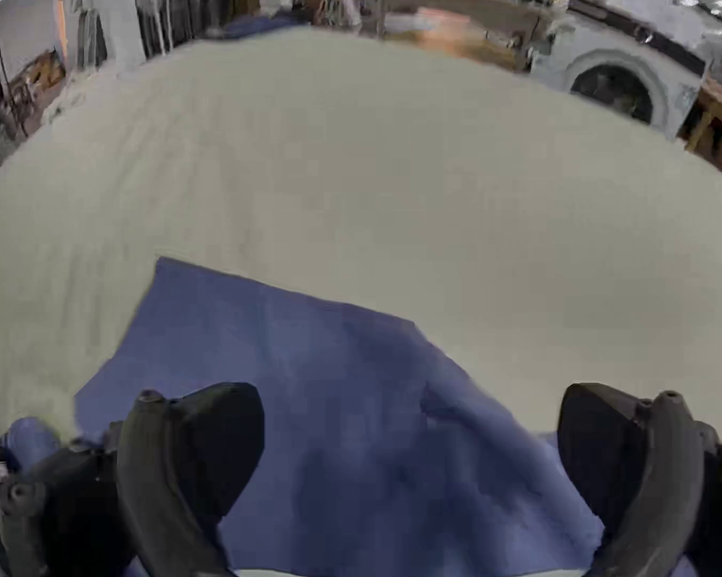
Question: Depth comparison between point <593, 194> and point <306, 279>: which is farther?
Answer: point <593, 194>

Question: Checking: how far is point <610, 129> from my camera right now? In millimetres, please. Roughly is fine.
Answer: 370

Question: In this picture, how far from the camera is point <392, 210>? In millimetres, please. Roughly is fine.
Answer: 231

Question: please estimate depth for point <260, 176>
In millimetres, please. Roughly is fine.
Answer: 255

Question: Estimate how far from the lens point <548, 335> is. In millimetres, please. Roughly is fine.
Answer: 168

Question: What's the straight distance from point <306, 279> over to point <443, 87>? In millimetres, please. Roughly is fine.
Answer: 411

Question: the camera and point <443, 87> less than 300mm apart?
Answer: No

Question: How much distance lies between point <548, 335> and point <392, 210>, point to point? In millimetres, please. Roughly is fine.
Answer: 147

